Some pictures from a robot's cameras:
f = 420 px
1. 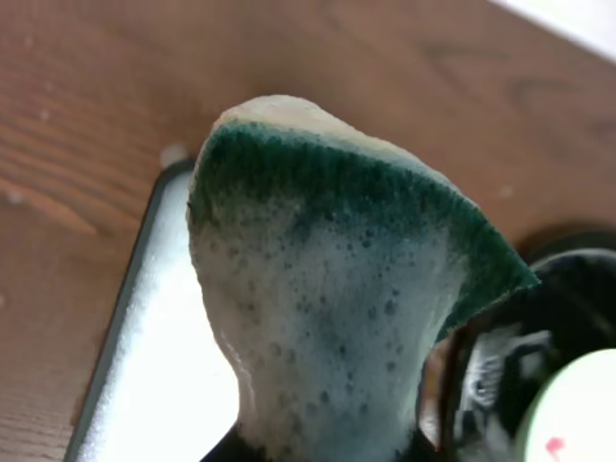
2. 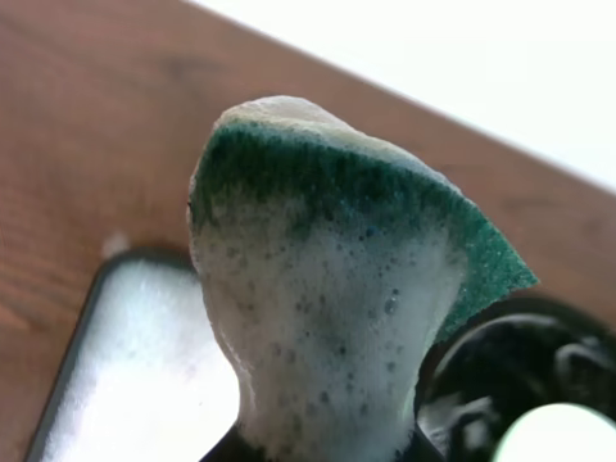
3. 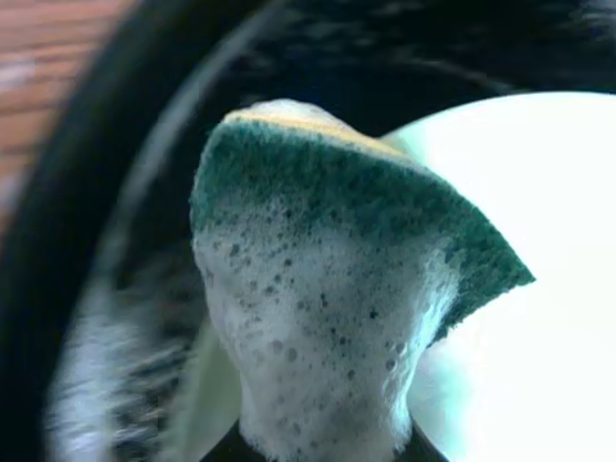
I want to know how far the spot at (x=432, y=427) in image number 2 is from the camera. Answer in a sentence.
The camera depth at the spot at (x=432, y=427) in image number 2 is 321 millimeters.
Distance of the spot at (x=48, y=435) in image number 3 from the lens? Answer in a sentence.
Seen from the camera, the spot at (x=48, y=435) in image number 3 lies at a depth of 102 millimeters.
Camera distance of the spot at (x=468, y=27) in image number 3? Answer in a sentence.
The photo places the spot at (x=468, y=27) in image number 3 at a depth of 122 millimeters.
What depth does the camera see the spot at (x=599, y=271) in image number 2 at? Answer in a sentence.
Seen from the camera, the spot at (x=599, y=271) in image number 2 lies at a depth of 487 millimeters.
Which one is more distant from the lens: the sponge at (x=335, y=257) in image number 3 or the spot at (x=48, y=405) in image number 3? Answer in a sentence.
Comparing the sponge at (x=335, y=257) in image number 3 with the spot at (x=48, y=405) in image number 3, the object at greater depth is the spot at (x=48, y=405) in image number 3.
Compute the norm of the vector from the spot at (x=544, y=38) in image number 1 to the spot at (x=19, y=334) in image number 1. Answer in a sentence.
The direct distance between the spot at (x=544, y=38) in image number 1 and the spot at (x=19, y=334) in image number 1 works out to 526 millimeters.
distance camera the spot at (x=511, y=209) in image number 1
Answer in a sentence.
The z-distance from the camera to the spot at (x=511, y=209) in image number 1 is 359 millimeters.
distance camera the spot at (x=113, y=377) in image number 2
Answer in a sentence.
Along the camera's viewing axis, the spot at (x=113, y=377) in image number 2 is 240 millimeters out.
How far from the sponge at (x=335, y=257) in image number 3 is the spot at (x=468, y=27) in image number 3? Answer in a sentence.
Going straight from the spot at (x=468, y=27) in image number 3 to the sponge at (x=335, y=257) in image number 3 covers 91 millimeters.
